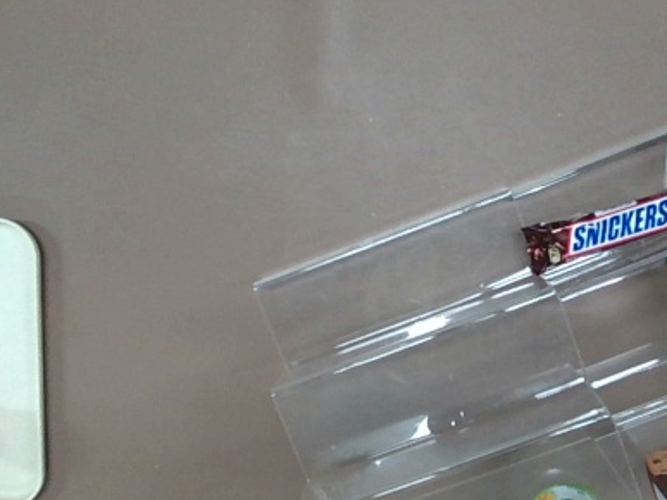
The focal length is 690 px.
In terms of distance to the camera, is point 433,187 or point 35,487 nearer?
point 433,187

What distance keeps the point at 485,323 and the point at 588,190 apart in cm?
14.2

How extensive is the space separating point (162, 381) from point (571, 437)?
34.6cm

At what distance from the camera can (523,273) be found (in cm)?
54.8

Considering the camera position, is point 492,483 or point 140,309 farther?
point 140,309

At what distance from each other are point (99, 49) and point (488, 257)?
0.35 meters

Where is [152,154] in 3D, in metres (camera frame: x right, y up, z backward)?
(-0.145, 0.077, -0.592)

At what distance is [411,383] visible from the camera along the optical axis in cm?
56.0

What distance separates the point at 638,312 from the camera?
1.784ft

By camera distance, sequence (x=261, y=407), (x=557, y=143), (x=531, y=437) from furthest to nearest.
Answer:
1. (x=261, y=407)
2. (x=557, y=143)
3. (x=531, y=437)

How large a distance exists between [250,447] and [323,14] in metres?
0.37

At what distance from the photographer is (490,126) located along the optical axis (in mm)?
552

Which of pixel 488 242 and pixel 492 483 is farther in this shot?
pixel 488 242

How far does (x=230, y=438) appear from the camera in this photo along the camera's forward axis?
1.971 ft

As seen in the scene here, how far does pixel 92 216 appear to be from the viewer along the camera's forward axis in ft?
1.98

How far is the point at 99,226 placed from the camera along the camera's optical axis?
60.2 centimetres

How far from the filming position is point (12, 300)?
61.5cm

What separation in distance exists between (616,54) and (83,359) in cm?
50.9

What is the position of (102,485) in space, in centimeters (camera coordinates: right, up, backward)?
(-19.9, -20.6, -61.8)

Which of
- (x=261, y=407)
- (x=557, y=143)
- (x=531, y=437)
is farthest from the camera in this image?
(x=261, y=407)

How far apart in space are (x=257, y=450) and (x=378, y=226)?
0.728 ft

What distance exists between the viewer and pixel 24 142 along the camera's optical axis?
1.993ft

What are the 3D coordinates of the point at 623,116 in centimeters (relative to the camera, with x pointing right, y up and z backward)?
(23.4, 10.9, -53.7)
